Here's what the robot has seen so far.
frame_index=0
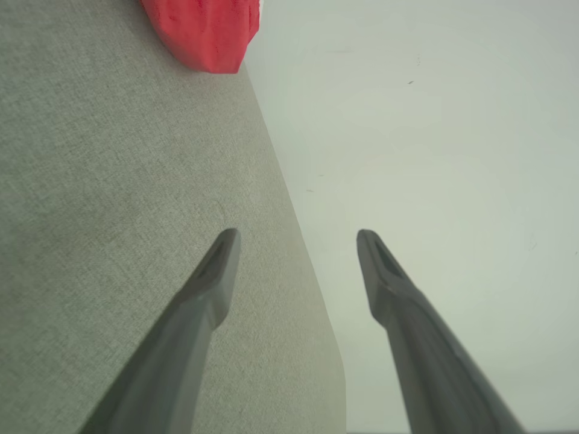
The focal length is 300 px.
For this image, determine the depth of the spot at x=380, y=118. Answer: 0.601 m
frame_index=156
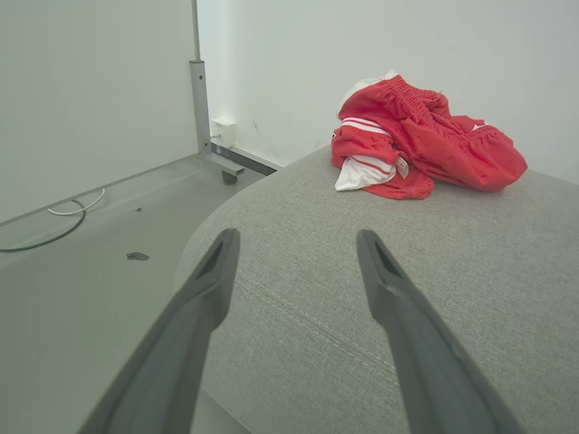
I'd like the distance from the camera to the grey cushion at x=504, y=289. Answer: 0.246 m
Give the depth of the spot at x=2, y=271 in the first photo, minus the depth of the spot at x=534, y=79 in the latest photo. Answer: -0.485 m
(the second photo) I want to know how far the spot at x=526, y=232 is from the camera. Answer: 0.301 m
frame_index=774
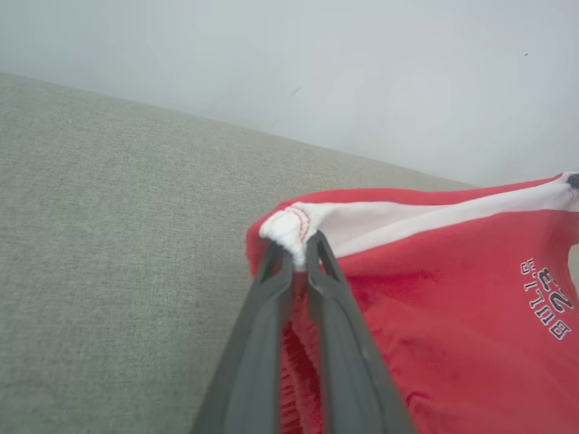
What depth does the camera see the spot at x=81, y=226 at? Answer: 0.154 m
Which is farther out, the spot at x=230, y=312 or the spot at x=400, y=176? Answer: The spot at x=400, y=176
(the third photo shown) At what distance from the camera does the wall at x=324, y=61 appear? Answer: 0.465 m
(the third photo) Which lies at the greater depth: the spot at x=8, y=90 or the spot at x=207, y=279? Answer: The spot at x=8, y=90
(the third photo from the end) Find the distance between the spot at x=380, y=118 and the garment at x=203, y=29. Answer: 0.483 m
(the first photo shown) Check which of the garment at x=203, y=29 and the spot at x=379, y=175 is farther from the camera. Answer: The spot at x=379, y=175
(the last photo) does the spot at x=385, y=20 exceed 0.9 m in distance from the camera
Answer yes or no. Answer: No
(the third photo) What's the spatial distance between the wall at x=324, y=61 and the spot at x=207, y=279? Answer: 0.425 m
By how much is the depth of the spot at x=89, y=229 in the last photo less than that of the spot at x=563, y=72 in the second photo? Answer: 0.406 m
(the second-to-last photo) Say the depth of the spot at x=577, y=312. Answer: 0.226 m
